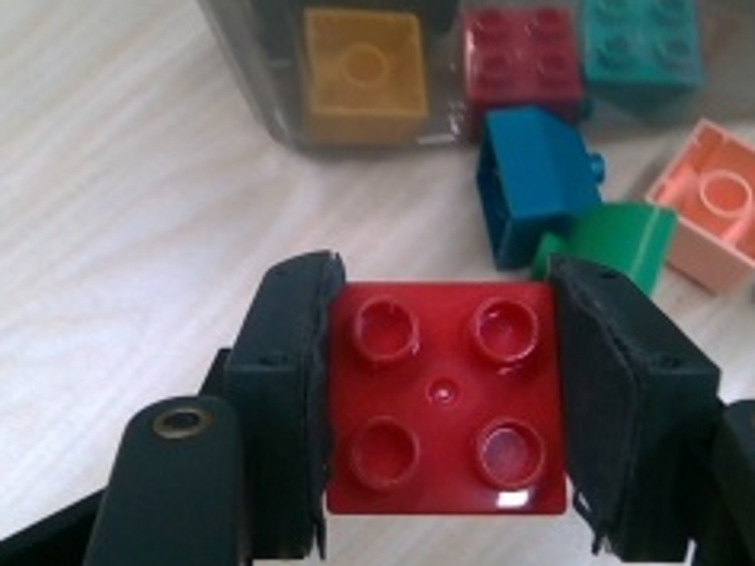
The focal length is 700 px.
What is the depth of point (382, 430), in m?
0.095
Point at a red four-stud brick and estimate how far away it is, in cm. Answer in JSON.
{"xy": [446, 391], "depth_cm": 9.7}
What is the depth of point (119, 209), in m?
0.209
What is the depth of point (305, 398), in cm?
7.6
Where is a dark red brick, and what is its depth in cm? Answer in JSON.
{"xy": [523, 49], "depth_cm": 16.4}
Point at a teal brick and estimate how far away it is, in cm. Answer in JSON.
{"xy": [641, 36], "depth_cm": 16.3}
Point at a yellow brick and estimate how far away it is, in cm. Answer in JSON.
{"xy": [366, 59], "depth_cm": 16.4}
